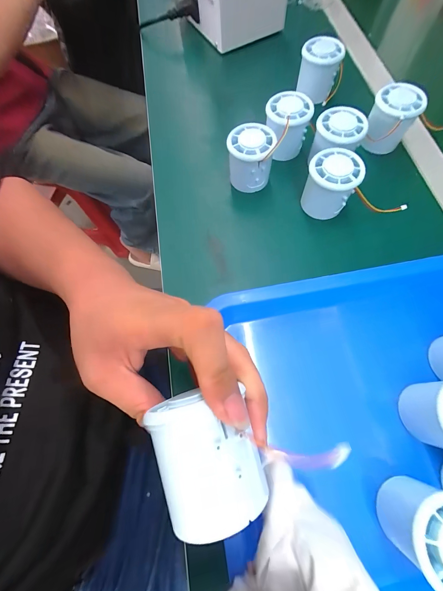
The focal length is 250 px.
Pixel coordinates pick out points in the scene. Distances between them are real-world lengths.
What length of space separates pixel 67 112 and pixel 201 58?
1.664ft

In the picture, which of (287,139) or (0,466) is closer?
(0,466)

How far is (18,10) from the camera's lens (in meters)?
0.667

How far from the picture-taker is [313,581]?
0.133 m

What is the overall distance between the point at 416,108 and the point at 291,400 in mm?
371

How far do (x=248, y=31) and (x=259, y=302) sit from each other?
0.601 metres

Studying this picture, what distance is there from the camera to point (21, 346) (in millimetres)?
245

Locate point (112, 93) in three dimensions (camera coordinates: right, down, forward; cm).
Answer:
(-31.6, -58.3, 73.1)

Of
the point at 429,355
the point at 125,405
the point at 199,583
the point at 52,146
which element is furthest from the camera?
the point at 52,146

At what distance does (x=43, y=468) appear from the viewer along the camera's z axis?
22.1 cm

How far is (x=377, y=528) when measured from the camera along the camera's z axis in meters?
0.204

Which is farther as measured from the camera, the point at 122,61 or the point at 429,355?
the point at 122,61

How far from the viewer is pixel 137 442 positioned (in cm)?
28.2

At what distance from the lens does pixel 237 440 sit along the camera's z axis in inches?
4.76

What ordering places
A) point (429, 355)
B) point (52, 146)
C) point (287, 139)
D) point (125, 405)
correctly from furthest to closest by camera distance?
1. point (52, 146)
2. point (287, 139)
3. point (429, 355)
4. point (125, 405)

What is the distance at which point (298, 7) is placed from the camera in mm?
534

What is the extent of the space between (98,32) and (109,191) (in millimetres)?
368

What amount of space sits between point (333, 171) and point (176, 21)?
1.495 feet

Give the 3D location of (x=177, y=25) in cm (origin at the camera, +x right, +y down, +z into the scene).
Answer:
(-8.1, -49.5, 46.4)

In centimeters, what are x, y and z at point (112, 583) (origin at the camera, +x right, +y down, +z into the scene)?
(-11.5, 30.4, 26.5)

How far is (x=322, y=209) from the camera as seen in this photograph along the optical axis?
0.311m

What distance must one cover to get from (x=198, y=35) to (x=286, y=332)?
51.9 cm

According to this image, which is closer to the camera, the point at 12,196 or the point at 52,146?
the point at 12,196
